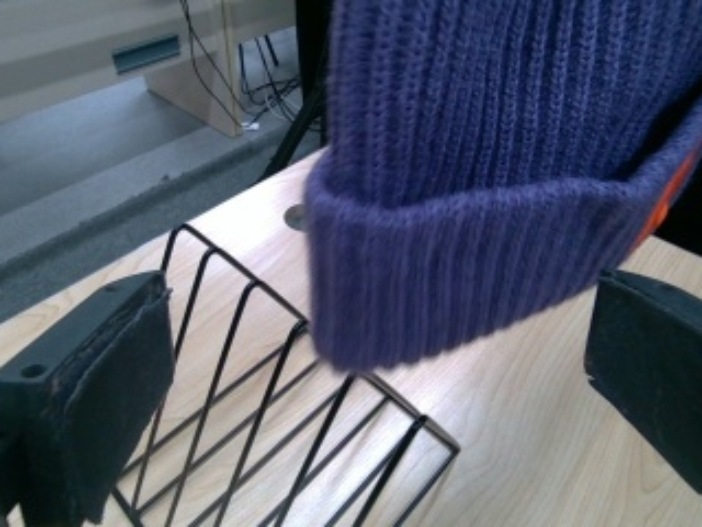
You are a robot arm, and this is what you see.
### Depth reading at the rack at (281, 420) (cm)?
35.4 cm or so.

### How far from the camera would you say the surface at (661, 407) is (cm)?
Somewhere near 7.9 cm.

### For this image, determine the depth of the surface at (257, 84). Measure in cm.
Somewhere near 186.4 cm.

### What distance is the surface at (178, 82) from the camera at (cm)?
Its depth is about 173.5 cm.

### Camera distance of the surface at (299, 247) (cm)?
Roughly 48.9 cm.

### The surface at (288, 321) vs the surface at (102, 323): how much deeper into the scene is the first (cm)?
35.1 cm, approximately.

